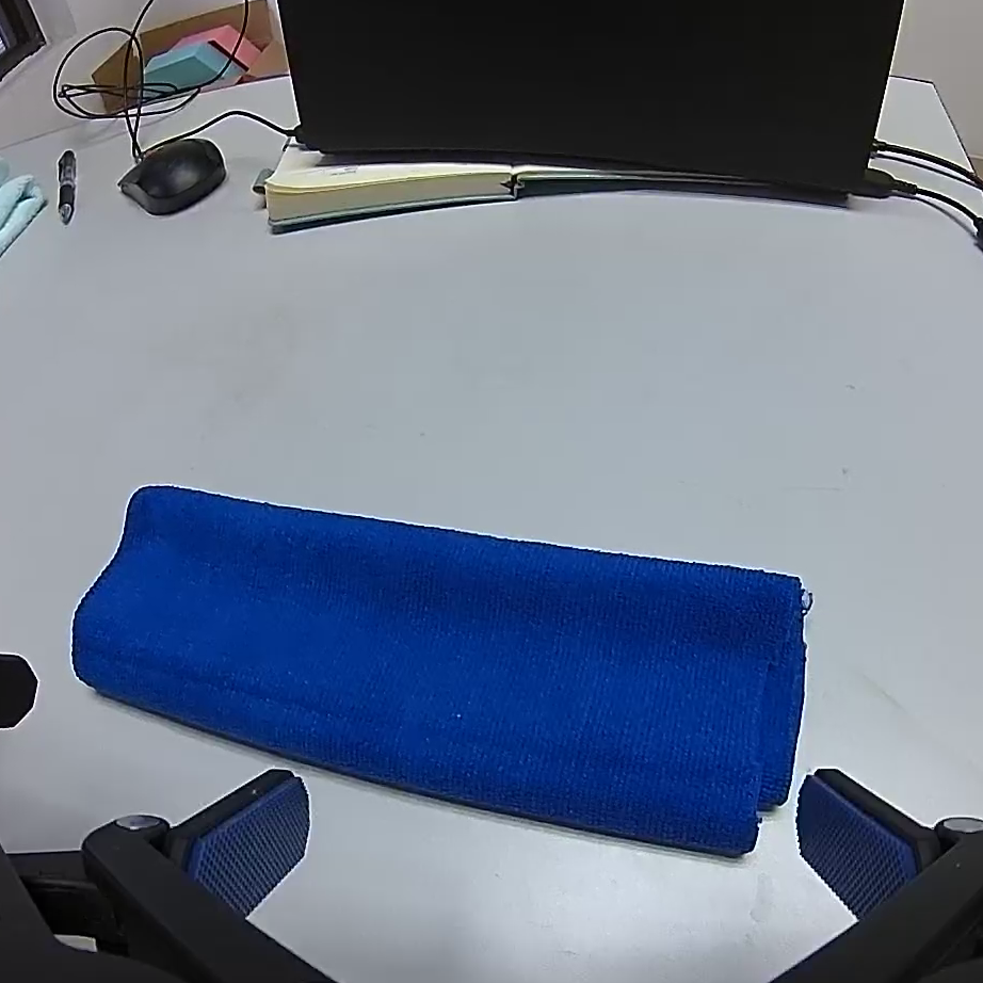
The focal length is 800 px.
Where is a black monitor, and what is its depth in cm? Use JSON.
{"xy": [719, 38], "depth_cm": 30.4}
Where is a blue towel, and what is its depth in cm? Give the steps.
Position in the image: (607, 693)
Edge pixels: (419, 791), (456, 532)
Size in pixels = sqrt((456 - 419)**2 + (791 - 532)**2) = 262 px
Real size ~ 8.4 cm
Distance = focal length * real size / size in pixels = 800 * 8.4 / 262 = 25.6 cm
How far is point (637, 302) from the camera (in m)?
0.345
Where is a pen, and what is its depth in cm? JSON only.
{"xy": [67, 163], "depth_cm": 51.1}
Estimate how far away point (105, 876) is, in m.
0.075
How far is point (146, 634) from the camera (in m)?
0.255
